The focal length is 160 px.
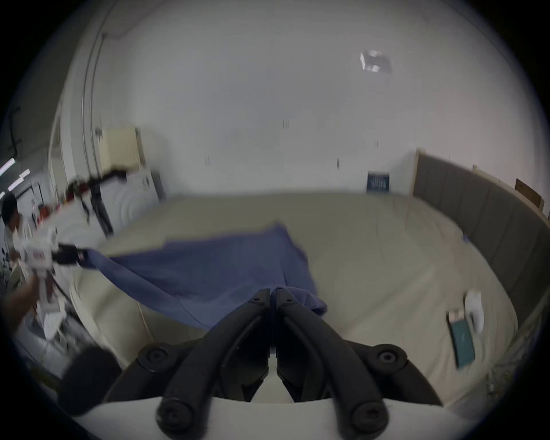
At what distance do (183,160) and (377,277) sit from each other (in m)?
1.536

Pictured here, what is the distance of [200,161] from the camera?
1196 millimetres

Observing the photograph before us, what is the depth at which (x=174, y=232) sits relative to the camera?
0.681 meters

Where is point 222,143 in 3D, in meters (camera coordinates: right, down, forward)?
(-0.394, -0.578, 1.099)

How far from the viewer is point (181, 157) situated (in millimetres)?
1205

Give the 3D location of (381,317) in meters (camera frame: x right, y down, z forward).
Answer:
(0.240, 0.218, 0.273)

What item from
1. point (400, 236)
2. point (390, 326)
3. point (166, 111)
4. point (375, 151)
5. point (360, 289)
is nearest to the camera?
point (390, 326)

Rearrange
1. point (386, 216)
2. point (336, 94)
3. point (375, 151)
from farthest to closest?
point (375, 151)
point (336, 94)
point (386, 216)

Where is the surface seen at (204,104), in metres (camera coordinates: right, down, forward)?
(-0.539, -0.883, 0.966)

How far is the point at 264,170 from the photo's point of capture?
45.10 inches

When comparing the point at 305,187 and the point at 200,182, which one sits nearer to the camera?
the point at 305,187

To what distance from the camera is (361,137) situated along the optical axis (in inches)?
35.52

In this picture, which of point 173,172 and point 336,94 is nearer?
point 336,94

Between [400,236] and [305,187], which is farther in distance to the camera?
[305,187]

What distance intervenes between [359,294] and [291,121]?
104.0cm

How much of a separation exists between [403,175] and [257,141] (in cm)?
110.7

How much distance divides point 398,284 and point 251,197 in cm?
88.1

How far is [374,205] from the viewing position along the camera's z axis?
766mm

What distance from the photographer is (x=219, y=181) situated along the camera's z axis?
1252 millimetres

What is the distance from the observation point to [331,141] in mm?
962

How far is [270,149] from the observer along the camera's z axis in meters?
1.064

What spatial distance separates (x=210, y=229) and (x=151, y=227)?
0.415 meters

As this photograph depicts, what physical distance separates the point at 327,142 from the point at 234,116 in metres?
0.676
